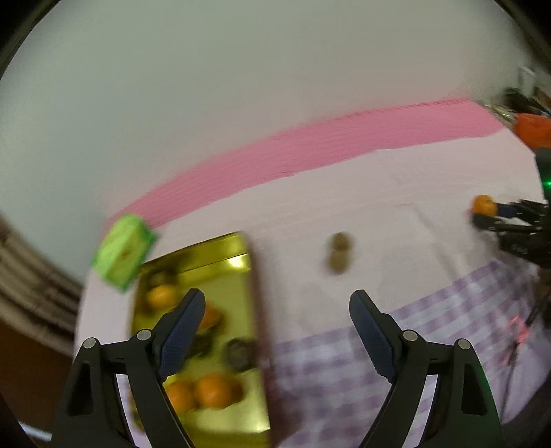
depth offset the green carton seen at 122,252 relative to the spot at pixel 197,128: -10 cm.
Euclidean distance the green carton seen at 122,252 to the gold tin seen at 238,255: 21 cm.
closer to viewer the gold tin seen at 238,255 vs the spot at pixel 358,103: The gold tin seen at 238,255.
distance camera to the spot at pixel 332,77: 33 cm.
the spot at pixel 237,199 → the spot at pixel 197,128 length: 20 cm.
